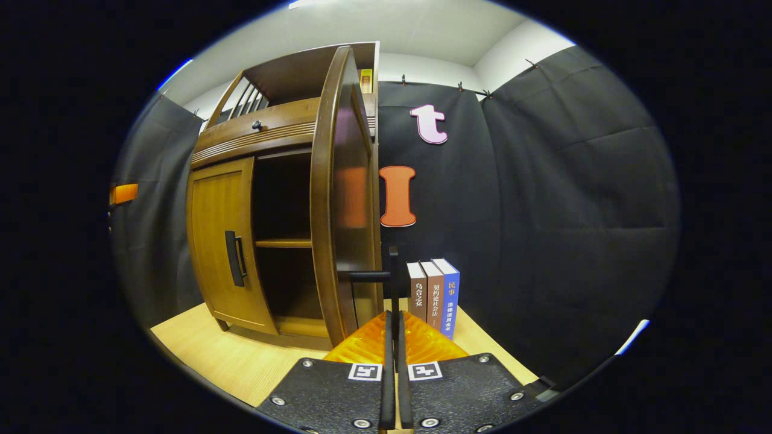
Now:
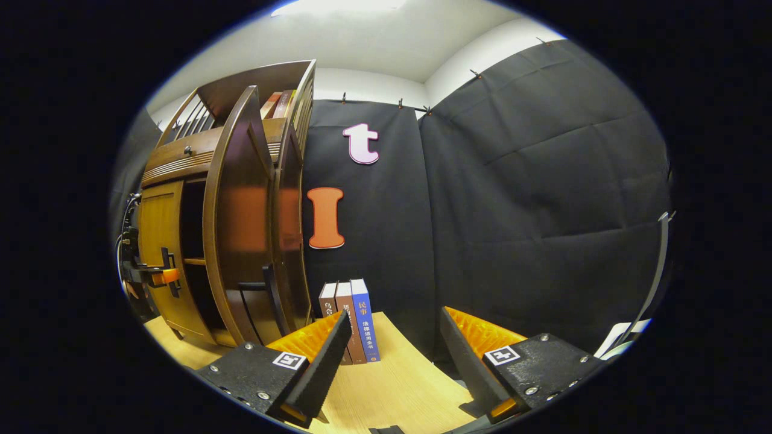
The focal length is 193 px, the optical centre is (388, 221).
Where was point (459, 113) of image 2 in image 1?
[522, 99]
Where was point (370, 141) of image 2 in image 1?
[438, 122]
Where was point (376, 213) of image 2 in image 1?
[448, 193]
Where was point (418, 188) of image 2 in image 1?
[487, 171]
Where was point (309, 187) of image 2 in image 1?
[382, 165]
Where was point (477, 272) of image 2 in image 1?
[541, 257]
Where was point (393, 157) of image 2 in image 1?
[461, 138]
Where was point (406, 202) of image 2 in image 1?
[476, 184]
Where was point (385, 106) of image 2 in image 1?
[446, 88]
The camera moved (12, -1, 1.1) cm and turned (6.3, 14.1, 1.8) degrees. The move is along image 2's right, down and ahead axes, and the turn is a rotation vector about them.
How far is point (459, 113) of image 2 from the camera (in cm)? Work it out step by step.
Match in image 1: (522, 99)
Lens distortion: too large to triangulate
Depth by eye ≈ 83.3 cm
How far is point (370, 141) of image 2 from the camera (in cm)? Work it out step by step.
Match in image 1: (438, 122)
Lens distortion: too large to triangulate
Depth by eye ≈ 100.7 cm
